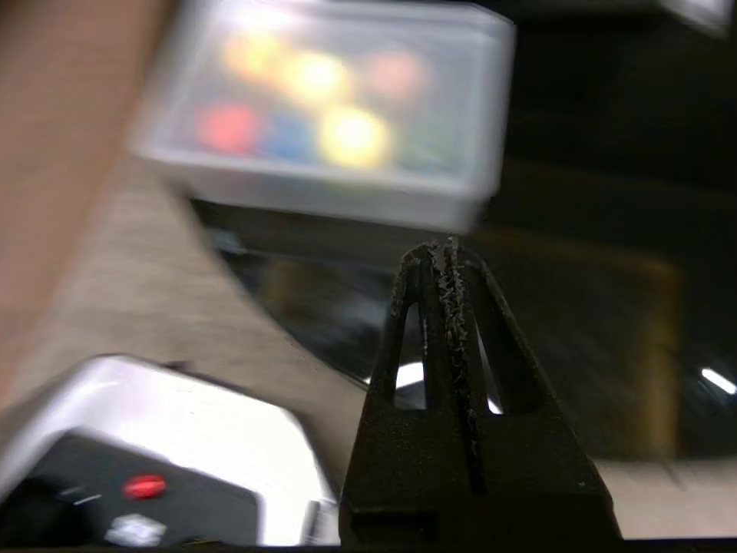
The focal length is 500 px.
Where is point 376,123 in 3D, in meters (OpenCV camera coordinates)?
(0.007, -0.125, 0.405)

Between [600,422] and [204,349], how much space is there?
0.662 meters

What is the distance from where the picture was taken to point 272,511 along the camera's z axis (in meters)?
0.530

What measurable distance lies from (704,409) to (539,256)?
168mm

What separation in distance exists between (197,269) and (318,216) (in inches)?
20.95

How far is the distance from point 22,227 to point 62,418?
559mm

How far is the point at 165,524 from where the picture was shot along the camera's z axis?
0.537 metres

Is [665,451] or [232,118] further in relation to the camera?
[232,118]

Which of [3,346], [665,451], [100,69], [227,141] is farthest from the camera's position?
[100,69]

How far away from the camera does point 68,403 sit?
59.6 cm

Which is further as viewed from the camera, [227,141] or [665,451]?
[227,141]

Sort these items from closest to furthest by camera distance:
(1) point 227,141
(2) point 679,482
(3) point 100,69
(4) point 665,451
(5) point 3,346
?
(4) point 665,451 → (1) point 227,141 → (2) point 679,482 → (5) point 3,346 → (3) point 100,69

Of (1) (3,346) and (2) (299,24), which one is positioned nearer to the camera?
(2) (299,24)

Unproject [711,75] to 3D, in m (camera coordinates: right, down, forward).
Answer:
(0.334, -0.196, 0.462)

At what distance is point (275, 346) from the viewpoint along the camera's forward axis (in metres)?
0.839

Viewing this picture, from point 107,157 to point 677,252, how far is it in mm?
1032

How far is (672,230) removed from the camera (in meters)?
0.408

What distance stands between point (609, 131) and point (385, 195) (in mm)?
233

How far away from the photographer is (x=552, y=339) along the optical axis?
0.384 meters

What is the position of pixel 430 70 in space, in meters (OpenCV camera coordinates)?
(0.052, -0.174, 0.415)

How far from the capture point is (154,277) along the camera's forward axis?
908 millimetres

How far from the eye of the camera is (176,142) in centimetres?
40.1

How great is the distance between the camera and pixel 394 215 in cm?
41.2
